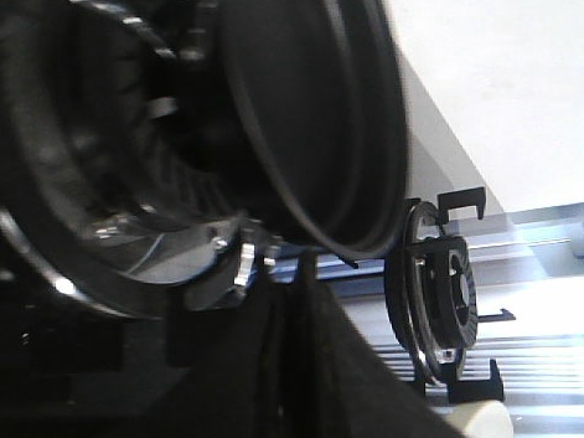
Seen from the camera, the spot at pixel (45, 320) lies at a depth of 207mm.
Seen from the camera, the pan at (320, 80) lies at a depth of 290mm.
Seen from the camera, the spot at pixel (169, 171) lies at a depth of 217mm.
